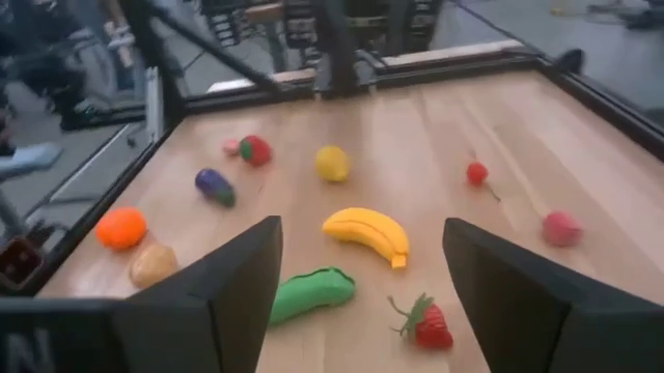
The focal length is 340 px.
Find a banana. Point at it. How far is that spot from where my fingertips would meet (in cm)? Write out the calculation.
Where the fingertips would meet: pixel (363, 241), depth ≈ 10.9 cm
Banana: pixel (369, 233), depth ≈ 33.3 cm
Ahead = object depth − fingertip depth = 33.3 − 10.9 = 22.4 cm
Right of the fingertips ≈ 2.8 cm
Down from the fingertips ≈ 3.0 cm
Total distance = √(ahead² + right² + down²) = √(22.4² + 2.8² + 3.0²) = 22.8 cm
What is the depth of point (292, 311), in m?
0.286
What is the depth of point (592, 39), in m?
2.923
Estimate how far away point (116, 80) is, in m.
2.246
